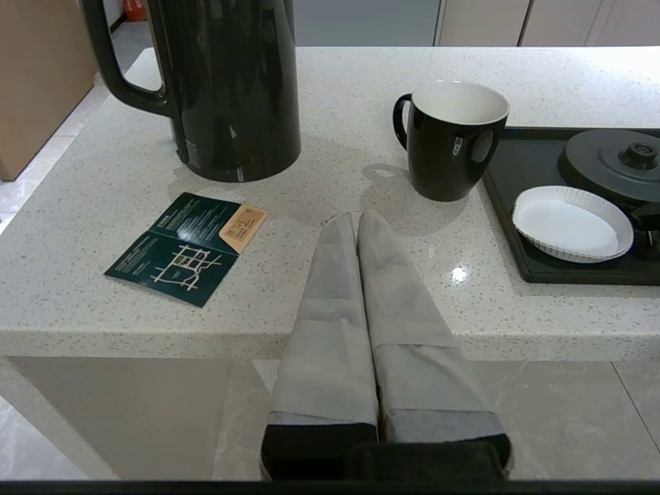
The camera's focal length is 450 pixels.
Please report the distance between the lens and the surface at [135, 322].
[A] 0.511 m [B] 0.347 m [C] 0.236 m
B
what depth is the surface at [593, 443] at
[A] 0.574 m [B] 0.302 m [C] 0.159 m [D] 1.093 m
D
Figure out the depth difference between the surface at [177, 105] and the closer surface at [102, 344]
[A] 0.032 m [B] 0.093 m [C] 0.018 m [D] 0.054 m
B
